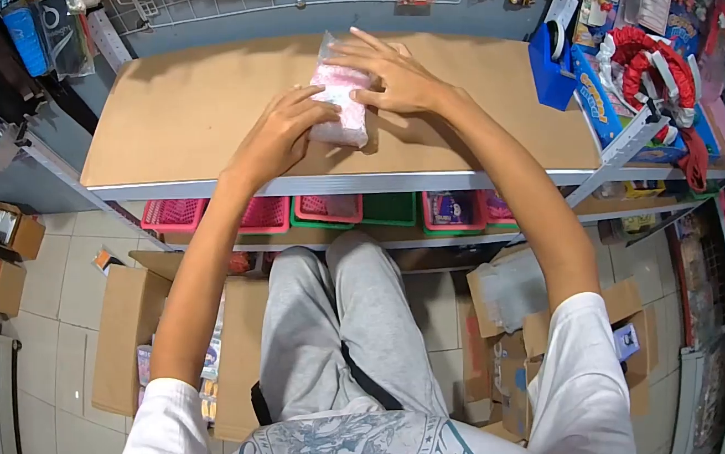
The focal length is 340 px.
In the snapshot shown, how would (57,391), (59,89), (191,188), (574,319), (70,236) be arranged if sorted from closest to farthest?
(574,319)
(191,188)
(59,89)
(57,391)
(70,236)

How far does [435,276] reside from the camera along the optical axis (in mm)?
1168

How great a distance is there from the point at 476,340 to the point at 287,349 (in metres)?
0.791

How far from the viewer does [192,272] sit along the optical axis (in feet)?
1.071

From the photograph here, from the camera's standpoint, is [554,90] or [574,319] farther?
[554,90]

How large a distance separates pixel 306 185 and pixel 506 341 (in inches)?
28.64

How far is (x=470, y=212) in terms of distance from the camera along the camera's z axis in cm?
68.8

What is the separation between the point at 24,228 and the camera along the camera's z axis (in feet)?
2.963

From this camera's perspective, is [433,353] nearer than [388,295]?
No

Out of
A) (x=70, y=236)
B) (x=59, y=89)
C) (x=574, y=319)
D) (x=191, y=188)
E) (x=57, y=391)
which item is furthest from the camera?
(x=70, y=236)

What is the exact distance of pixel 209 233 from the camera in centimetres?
34.5

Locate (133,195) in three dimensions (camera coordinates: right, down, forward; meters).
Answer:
(-0.350, -0.043, 0.438)

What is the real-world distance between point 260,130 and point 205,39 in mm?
354

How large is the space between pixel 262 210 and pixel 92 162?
380 millimetres

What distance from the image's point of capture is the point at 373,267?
0.605m

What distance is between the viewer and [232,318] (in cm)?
80.0

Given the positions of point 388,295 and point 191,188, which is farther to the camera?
point 388,295

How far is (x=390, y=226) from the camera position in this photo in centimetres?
70.3

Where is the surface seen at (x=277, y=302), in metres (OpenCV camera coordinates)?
(-0.159, 0.147, 0.627)

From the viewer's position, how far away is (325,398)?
20.56 inches

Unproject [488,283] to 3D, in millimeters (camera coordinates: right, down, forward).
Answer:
(333, 149, 840)

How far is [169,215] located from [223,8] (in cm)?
45.2

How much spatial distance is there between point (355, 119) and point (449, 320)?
0.900 meters
